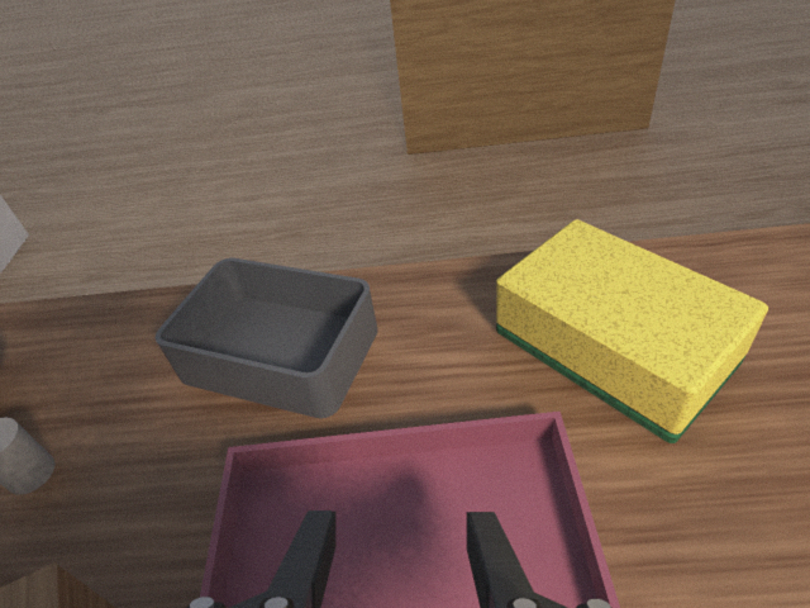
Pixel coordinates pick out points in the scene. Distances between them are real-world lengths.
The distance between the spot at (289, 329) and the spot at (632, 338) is 16 cm.
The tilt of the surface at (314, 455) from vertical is 0 degrees.
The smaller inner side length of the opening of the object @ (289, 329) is 6 cm.
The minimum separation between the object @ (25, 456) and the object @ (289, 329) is 6 cm.
